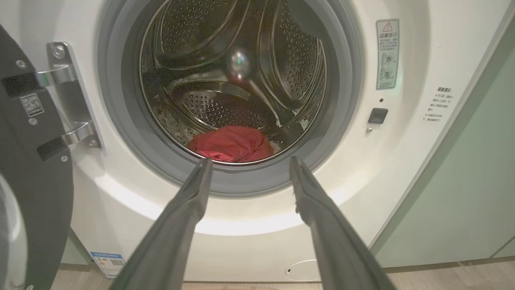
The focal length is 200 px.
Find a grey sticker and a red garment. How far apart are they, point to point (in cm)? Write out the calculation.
Grey sticker: at (387, 26), depth ~ 21.4 cm
Red garment: at (235, 143), depth ~ 50.0 cm
Offset in the image plane ~ 24.1 cm
Depth offset = 50.0 - 21.4 = 28.6 cm
Total distance = sqrt(offset in the image plane**2 + depth offset**2) = sqrt(24.1**2 + 28.6**2) = 37.4 cm
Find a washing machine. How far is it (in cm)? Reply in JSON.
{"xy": [346, 75], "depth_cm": 24.1}
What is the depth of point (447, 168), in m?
0.314
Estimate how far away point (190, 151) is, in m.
0.400
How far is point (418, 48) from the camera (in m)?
0.218
